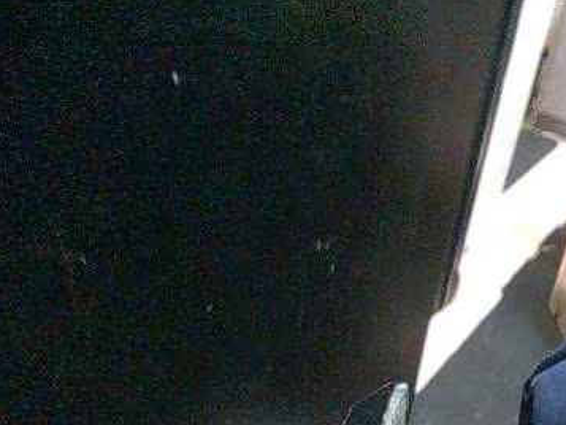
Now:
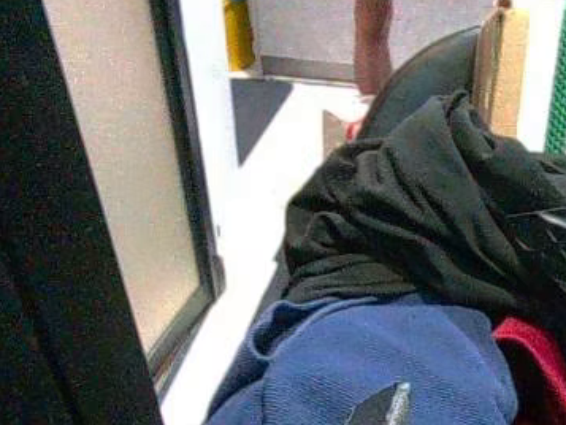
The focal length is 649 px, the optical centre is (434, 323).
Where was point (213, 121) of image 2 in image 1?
[498, 157]
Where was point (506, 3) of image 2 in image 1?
out of view
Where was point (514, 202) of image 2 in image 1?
out of view
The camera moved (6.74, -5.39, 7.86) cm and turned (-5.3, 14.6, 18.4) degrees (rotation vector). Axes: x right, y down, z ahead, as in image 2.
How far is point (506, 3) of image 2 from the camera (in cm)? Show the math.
Match in image 1: out of view, so can't triangulate
Depth by eye ≈ 39.6 cm
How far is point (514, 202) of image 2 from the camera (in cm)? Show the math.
Match in image 1: out of view, so can't triangulate
Depth by eye ≈ 25.9 cm
